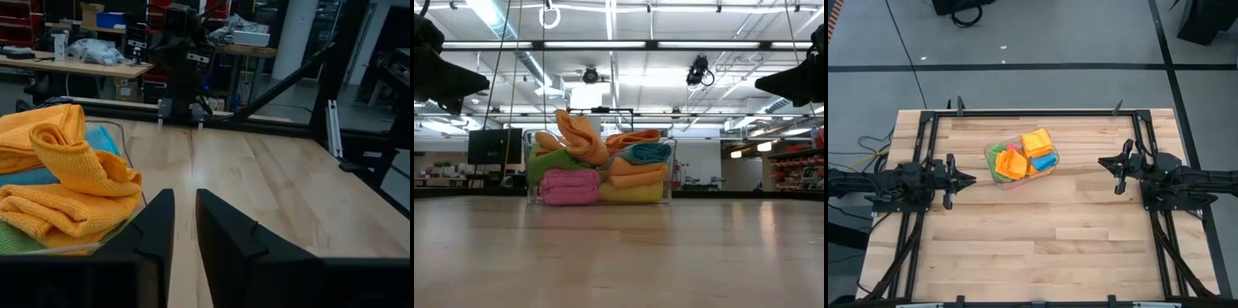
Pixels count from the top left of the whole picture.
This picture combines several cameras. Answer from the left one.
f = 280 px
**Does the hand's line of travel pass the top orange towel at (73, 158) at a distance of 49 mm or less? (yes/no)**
No

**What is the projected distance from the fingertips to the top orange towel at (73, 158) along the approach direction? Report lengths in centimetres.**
Roughly 9.9 cm

